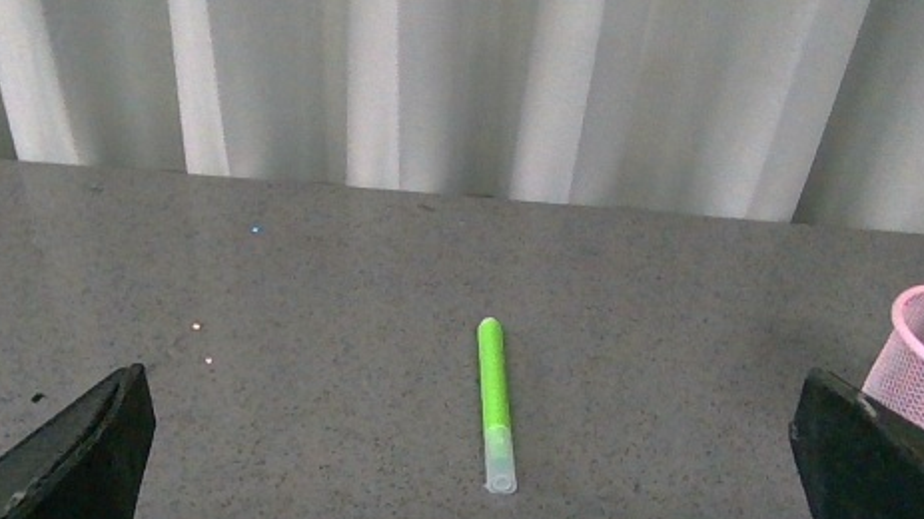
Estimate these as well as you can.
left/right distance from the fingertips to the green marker 5.0 cm to the right
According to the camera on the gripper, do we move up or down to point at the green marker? down
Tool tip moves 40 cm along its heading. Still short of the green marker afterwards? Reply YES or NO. NO
